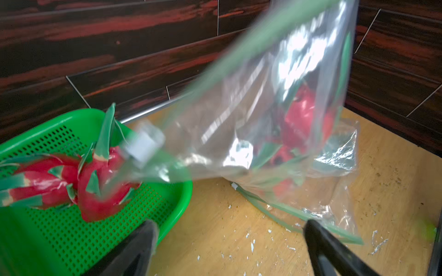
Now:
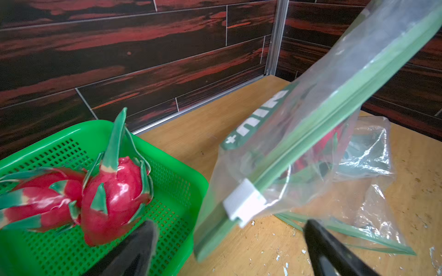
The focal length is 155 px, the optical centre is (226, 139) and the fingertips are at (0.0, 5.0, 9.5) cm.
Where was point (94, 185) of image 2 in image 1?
[87, 171]
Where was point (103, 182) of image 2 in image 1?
[96, 169]
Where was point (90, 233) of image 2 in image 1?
[86, 211]
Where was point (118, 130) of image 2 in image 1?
[108, 122]
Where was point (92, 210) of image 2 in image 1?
[87, 193]
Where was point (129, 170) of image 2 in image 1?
[119, 159]
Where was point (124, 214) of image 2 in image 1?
[115, 196]
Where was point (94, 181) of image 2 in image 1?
[88, 168]
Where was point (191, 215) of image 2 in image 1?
[175, 198]
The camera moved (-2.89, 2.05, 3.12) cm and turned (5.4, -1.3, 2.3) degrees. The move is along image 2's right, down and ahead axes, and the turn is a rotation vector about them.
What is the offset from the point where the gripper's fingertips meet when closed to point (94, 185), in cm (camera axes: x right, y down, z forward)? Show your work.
In image 1: (87, 171)
Lens distortion: small
Without the rotation = (87, 171) rotated by (-5.4, 1.3, -2.3) degrees = (91, 191)
Shift in y = 191 − 185 = 6 px, too small to triangulate
Estimated depth ≈ 22.0 cm
Right of the camera ≈ -18.9 cm
Down from the camera ≈ 6.1 cm
From the fingertips = (right, down, depth) − fingertips = (-18.9, 6.1, 22.0) − (0.0, 5.0, 9.5) = (-18.9, 1.1, 12.5) cm
Is that point where the fingertips would close? no
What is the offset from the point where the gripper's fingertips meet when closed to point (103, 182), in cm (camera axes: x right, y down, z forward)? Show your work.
In image 1: (96, 169)
Lens distortion: small
Without the rotation = (96, 169) rotated by (-5.4, 1.3, -2.3) degrees = (100, 189)
Shift in y = 189 − 182 = 7 px, too small to triangulate
Estimated depth ≈ 22.4 cm
Right of the camera ≈ -17.9 cm
Down from the camera ≈ 5.8 cm
From the fingertips = (right, down, depth) − fingertips = (-17.9, 5.8, 22.4) − (0.0, 5.0, 9.5) = (-17.9, 0.8, 12.9) cm
Is that point where the fingertips would close? no
